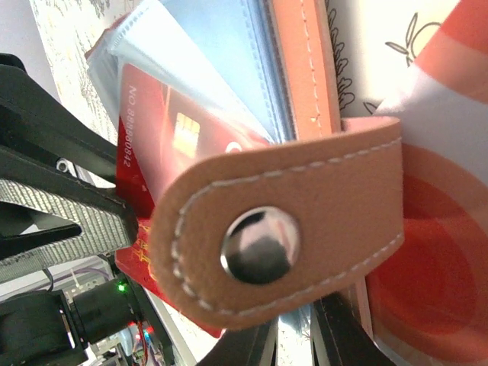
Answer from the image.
Operator question: is the white blossom-print card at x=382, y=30 to the gripper's left in this view?
No.

Quick one: in the hand's frame, is the white blossom-print card up or down from the tool line, and how far, in cm? Spell it out.
Seven centimetres up.

